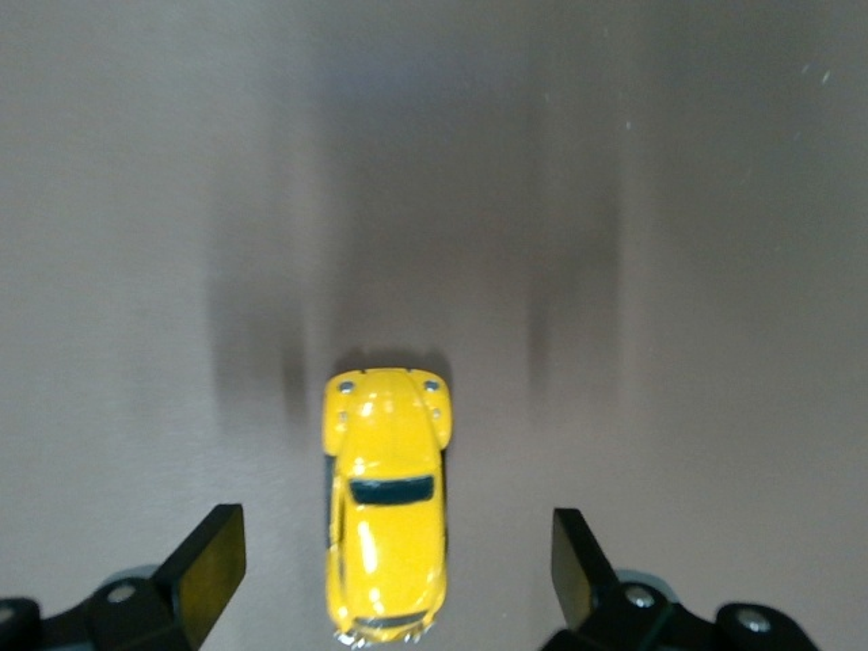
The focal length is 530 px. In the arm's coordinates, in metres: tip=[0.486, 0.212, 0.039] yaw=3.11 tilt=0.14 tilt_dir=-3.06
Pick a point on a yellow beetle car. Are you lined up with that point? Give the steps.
Yellow beetle car: pixel (387, 417)
Where the gripper would land: (399, 500)
Offset right in the picture: about -0.003 m
Offset up in the picture: about 0.027 m
Picture right, in the arm's axes = (cos(yaw), sin(yaw)) = (cos(3.11), sin(3.11)) = (-1.000, 0.032)
Picture up, in the arm's axes = (-sin(yaw), cos(yaw)) = (-0.032, -1.000)
Move = offset right * picture right + offset up * picture up = -0.003 * (-1.000, 0.032) + 0.027 * (-0.032, -1.000) = (0.002, -0.027) m
New position = tip + move = (0.486, 0.212) + (0.002, -0.027) = (0.488, 0.185) m
Distance to move = sqrt(0.002^2 + (-0.027)^2) = 0.027 m
Lined up (within 0.02 m)? 0.027 >= 0.02, so no
